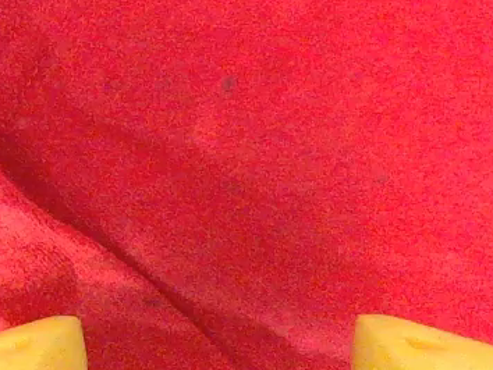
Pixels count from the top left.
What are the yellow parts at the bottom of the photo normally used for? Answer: They are normally used for gripping and picking up objects.
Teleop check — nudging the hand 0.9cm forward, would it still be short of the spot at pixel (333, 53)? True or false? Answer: true
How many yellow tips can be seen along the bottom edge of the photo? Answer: There are two yellow tips.
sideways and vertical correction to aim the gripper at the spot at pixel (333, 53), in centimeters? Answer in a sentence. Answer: Getting the TCP in line with the spot at pixel (333, 53) takes 2.0cm to the right and 4.4cm up.
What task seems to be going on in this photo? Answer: Handling a piece of red fabric
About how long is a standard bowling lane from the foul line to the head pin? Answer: It is about 18 meters, or 60 feet, long.
